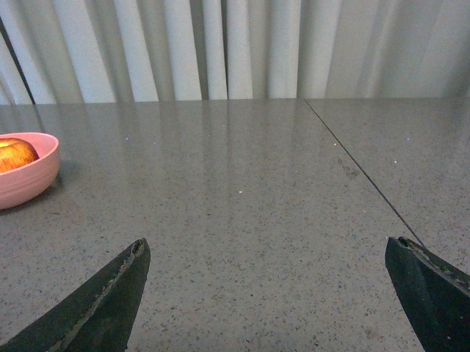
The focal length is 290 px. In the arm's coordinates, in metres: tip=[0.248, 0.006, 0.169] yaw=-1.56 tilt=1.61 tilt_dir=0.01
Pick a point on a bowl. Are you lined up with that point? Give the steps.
Bowl: pixel (26, 180)
Where the gripper would land if lowered vertically: below the picture
Offset right in the picture: about -0.231 m
Offset up in the picture: about 0.192 m
Picture right, in the arm's axes = (cos(yaw), sin(yaw)) = (cos(-1.56), sin(-1.56)) = (0.011, -1.000)
Picture up, in the arm's axes = (-sin(yaw), cos(yaw)) = (1.000, 0.011)
Move = offset right * picture right + offset up * picture up = -0.231 * (0.011, -1.000) + 0.192 * (1.000, 0.011) = (0.189, 0.233) m
Target = tip + move = (0.248, 0.006) + (0.189, 0.233) = (0.437, 0.239) m
Length of the move = sqrt(0.189^2 + 0.233^2) = 0.300 m
Lined up (within 0.02 m)? 0.300 >= 0.02, so no
